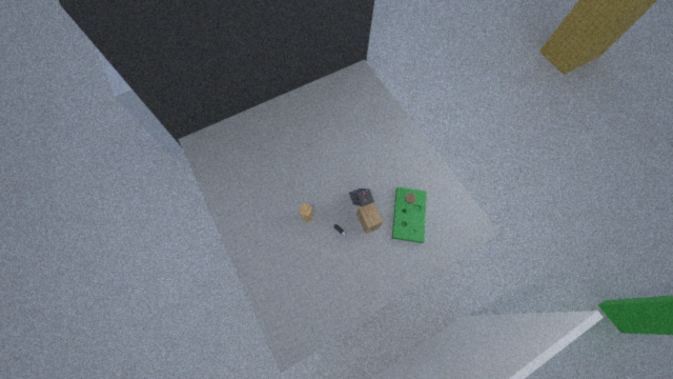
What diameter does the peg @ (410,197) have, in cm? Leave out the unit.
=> 3.6
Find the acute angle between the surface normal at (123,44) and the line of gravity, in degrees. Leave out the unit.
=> 90
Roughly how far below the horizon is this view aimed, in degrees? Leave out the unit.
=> 67
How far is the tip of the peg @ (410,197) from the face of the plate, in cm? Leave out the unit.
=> 1.1
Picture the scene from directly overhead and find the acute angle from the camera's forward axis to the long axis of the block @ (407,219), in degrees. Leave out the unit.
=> 6
